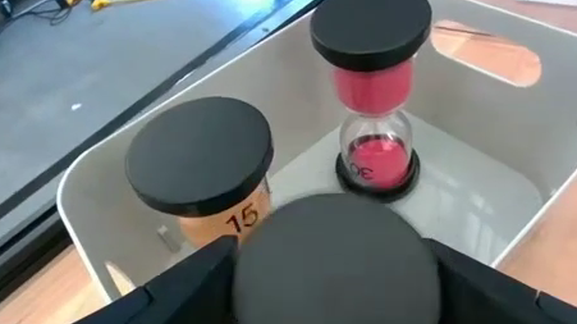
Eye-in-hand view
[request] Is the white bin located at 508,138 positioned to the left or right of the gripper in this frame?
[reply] right
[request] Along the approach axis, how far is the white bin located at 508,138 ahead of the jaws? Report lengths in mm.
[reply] 117
